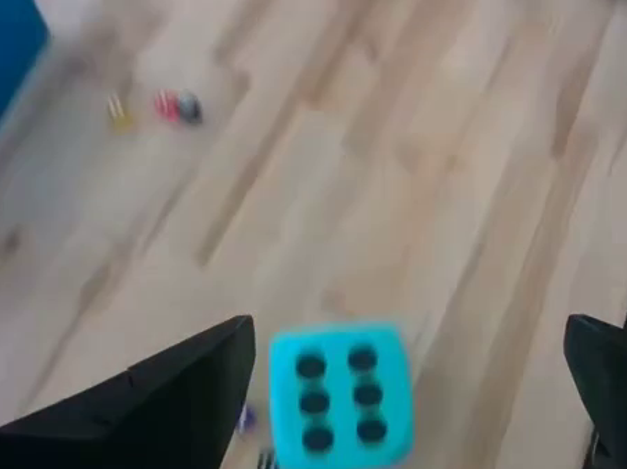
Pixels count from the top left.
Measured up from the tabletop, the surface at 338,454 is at 8.1 cm.
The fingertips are 22.9 cm off the tabletop.
